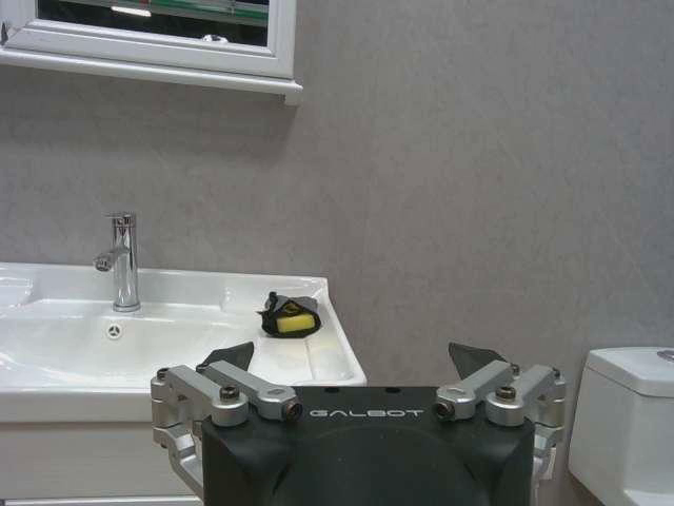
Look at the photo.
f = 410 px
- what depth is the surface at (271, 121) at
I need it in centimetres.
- 83.6 centimetres.
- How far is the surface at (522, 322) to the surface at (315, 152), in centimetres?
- Roughly 63.4 centimetres.
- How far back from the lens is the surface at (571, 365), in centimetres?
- Around 101.4 centimetres.
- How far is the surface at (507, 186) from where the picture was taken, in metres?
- I'd say 0.923 metres.
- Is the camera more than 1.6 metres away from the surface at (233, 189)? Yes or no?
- No.
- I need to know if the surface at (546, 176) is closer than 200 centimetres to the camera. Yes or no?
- Yes.
